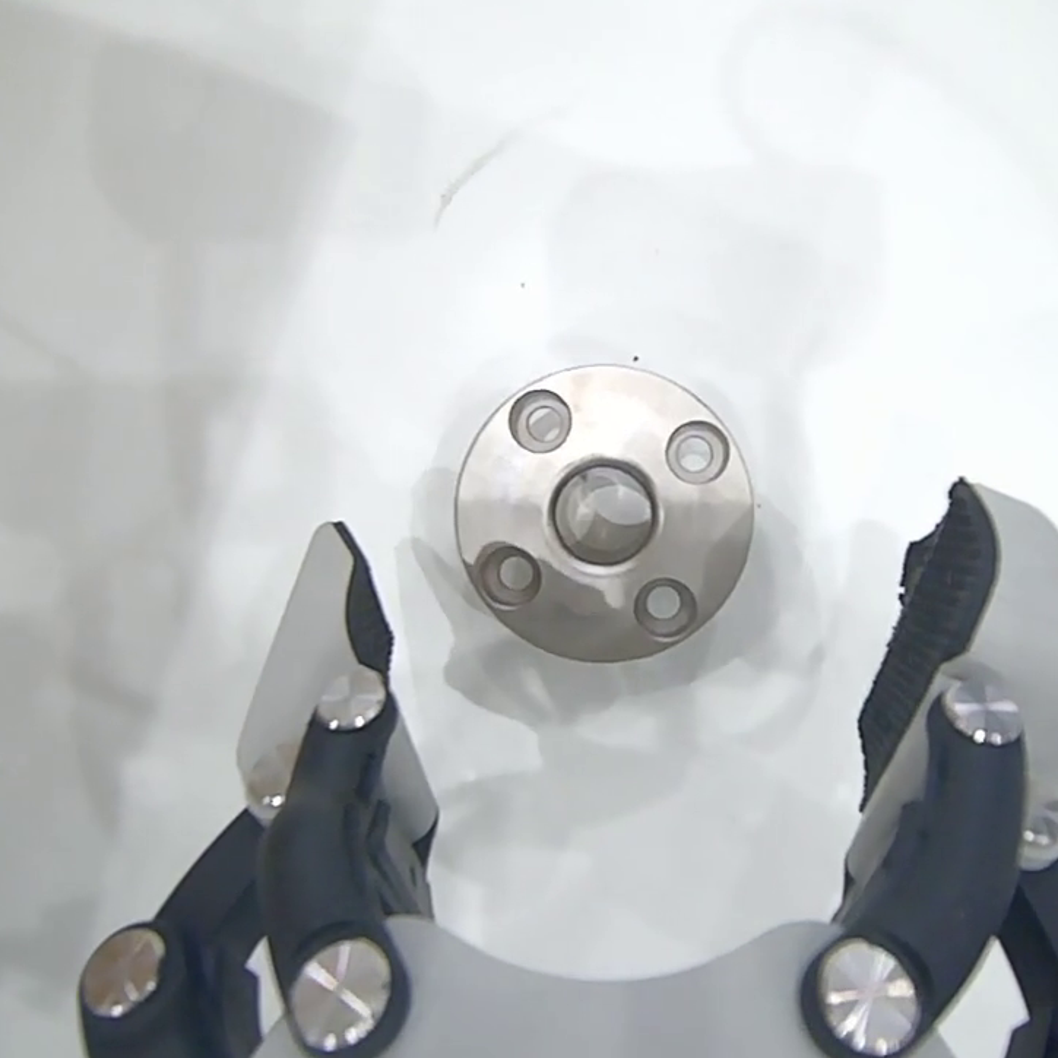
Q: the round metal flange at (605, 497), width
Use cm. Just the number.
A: 5.5
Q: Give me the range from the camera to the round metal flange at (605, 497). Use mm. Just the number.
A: 134
